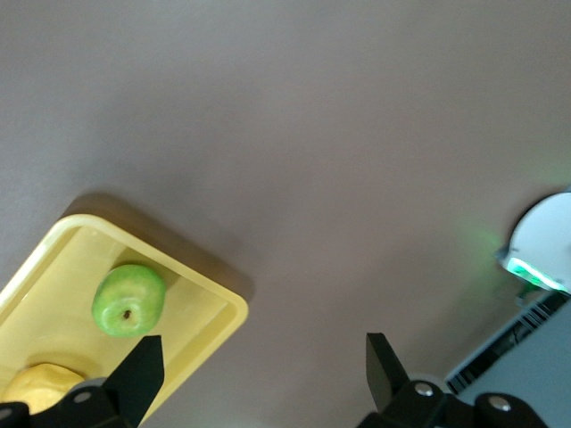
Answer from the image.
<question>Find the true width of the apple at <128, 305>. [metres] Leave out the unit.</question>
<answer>0.072</answer>
